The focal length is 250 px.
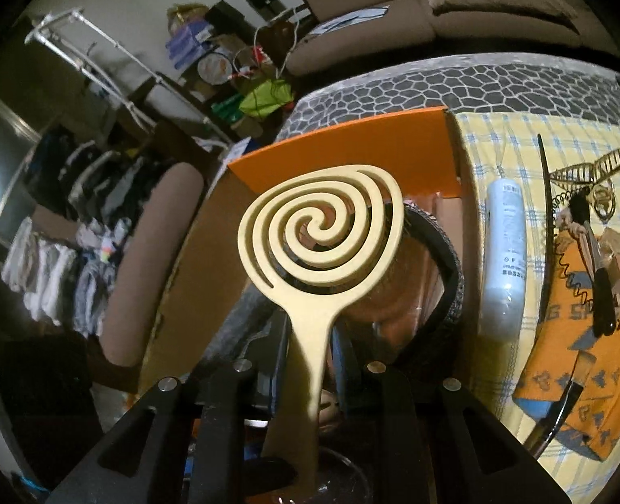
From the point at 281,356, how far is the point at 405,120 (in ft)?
0.530

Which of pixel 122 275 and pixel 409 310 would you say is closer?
pixel 409 310

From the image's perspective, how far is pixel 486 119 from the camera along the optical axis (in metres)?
0.201

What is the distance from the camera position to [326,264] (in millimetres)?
117

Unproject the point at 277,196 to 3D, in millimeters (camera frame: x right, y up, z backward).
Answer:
(-19, 33, -143)

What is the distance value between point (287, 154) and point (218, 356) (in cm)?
19.8

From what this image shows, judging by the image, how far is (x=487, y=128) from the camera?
0.196 metres

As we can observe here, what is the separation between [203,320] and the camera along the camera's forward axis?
243 millimetres

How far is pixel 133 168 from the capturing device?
691 mm

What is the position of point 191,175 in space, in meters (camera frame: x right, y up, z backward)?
(-0.402, 0.260, -0.748)

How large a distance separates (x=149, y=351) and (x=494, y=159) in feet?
1.271

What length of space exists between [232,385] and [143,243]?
74.9 centimetres

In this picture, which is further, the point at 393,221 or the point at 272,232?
the point at 272,232

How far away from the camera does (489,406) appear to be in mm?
109

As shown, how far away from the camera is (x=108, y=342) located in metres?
0.516

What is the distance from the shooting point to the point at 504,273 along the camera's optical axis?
4.81 inches

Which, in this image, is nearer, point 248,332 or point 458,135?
point 458,135

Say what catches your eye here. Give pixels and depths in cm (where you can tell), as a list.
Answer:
- white tube (503, 248): 12.8 cm
- orange cloth (603, 389)
- yellow checked tablecloth (495, 139): 18.6 cm
- box (342, 147): 19.1 cm
- black-handled brush (596, 277)
- gold hair clip (596, 176)
